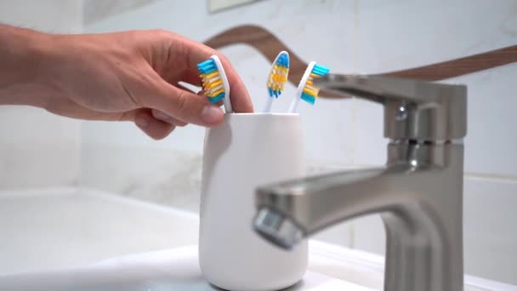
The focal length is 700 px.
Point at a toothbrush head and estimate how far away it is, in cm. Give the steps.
Position in the image: (214, 81)
Opposite edges: (207, 59), (227, 111)
Size in pixels = √((227 − 207)² + (111 − 59)²) = 56 px
Real size ≈ 3.7 cm
Depth = focal length × real size ÷ size in pixels = 700 × 3.7 ÷ 56 = 46.2 cm
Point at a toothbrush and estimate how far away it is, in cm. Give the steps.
Position in the image: (277, 78)
Opposite edges: (267, 111), (285, 51)
Size in pixels = √((285 − 267)² + (111 − 51)²) = 63 px
Real size ≈ 4.1 cm
Depth = focal length × real size ÷ size in pixels = 700 × 4.1 ÷ 63 = 45.6 cm
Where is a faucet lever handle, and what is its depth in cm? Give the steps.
Position in the image: (408, 105)
Opposite edges: (316, 79), (466, 122)
Size in pixels = √((466 − 316)² + (122 − 79)²) = 156 px
Real size ≈ 8.5 cm
Depth = focal length × real size ÷ size in pixels = 700 × 8.5 ÷ 156 = 38.1 cm
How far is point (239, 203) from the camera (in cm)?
44.8
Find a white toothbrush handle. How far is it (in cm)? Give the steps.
Position in the image: (224, 84)
Opposite edges: (216, 55), (230, 112)
Size in pixels = √((230 − 216)² + (112 − 55)²) = 59 px
Real size ≈ 3.9 cm
Depth = focal length × real size ÷ size in pixels = 700 × 3.9 ÷ 59 = 46.3 cm
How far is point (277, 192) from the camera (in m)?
0.305
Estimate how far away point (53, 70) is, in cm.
48.5
